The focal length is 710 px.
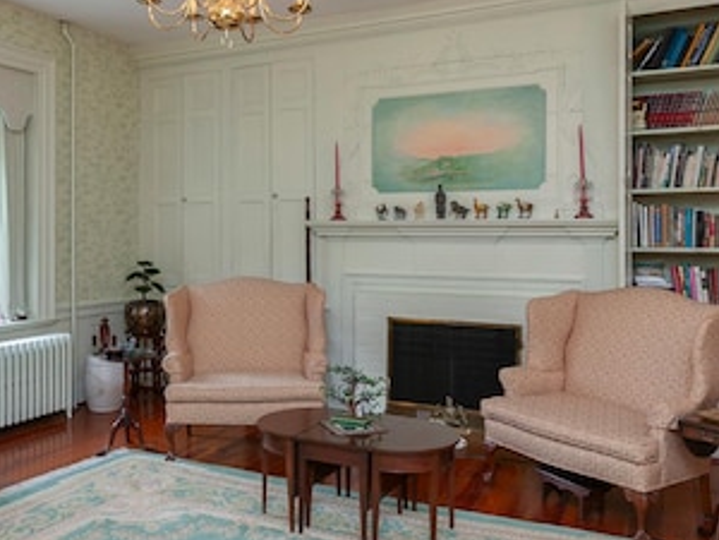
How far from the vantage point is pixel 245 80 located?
568 cm

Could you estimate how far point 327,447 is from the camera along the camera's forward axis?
3.13m

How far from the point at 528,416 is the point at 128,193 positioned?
3933 mm

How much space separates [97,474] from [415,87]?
3338 mm

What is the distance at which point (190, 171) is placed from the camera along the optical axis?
19.4ft

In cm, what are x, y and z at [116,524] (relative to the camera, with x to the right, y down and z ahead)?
(-112, 116, 324)

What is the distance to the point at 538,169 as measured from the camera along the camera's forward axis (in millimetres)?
4921

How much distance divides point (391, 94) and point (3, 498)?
11.9 ft

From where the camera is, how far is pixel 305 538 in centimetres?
316

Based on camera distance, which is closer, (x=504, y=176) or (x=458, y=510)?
(x=458, y=510)

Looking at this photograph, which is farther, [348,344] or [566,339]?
[348,344]

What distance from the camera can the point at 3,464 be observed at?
160 inches

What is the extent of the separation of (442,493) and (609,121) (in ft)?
8.50

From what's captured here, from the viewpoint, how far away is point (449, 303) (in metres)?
5.13

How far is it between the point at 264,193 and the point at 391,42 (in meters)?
1.53

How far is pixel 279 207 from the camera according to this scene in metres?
5.63

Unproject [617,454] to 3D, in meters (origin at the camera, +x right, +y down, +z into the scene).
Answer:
(1.12, 0.81, 3.30)

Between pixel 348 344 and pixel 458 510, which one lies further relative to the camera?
pixel 348 344

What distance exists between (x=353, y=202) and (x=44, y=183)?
2332 mm

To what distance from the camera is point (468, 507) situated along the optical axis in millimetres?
3622

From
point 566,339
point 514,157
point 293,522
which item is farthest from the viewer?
point 514,157

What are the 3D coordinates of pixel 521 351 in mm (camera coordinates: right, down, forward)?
(1059, 533, 4887)

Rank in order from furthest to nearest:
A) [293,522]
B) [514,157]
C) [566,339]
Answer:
1. [514,157]
2. [566,339]
3. [293,522]
